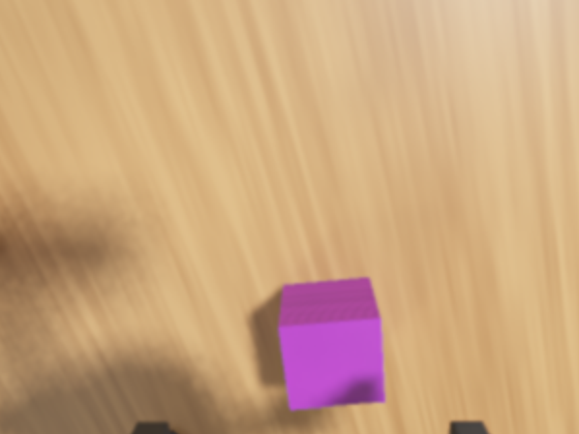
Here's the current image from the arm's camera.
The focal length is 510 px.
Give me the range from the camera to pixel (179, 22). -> 6.2 in
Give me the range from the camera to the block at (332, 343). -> 6.0 in
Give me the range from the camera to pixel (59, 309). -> 7.4 in
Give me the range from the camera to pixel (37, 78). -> 6.4 in
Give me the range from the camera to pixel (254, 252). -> 7.0 in
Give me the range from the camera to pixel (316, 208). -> 6.8 in
